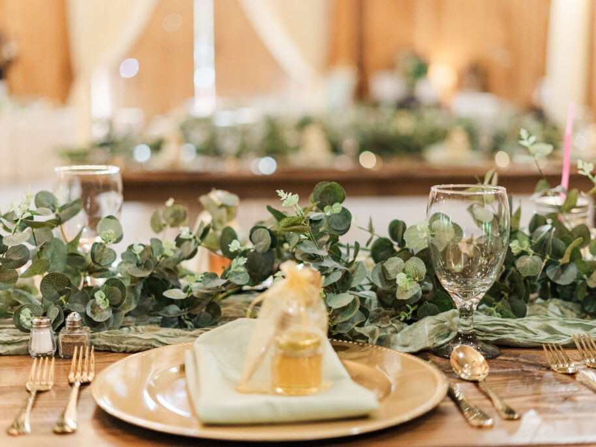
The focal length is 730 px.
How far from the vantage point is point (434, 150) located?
13.3ft

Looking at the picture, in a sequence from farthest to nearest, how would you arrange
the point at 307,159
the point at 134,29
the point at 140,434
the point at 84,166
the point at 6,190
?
the point at 134,29, the point at 6,190, the point at 307,159, the point at 84,166, the point at 140,434

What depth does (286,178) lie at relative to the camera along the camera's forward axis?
2952 mm

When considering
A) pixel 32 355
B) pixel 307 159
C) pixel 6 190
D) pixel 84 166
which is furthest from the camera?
pixel 6 190

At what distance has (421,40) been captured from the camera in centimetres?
961

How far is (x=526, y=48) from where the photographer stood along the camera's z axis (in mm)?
9636

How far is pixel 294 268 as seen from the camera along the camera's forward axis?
0.68 meters

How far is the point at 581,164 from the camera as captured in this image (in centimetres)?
106

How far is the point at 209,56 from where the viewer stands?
9.16 meters

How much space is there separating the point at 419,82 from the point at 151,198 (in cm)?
664

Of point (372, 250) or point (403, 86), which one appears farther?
point (403, 86)

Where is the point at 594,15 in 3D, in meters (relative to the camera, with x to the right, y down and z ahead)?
(3.79, -2.66, 9.32)

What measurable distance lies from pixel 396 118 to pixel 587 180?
215cm

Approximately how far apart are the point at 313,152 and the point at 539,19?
6875mm

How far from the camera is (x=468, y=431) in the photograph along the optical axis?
0.67 m

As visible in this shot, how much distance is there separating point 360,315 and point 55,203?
0.48 metres

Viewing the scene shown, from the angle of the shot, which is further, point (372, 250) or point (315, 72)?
point (315, 72)

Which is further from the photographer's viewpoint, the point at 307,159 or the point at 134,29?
the point at 134,29

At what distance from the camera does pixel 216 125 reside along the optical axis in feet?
13.4

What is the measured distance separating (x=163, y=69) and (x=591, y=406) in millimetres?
8834

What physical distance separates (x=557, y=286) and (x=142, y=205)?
2191 millimetres

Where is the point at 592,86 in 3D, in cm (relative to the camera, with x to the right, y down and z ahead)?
(372, -173, 921)

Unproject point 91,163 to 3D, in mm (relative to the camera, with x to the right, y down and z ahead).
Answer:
(-924, -269, 3276)
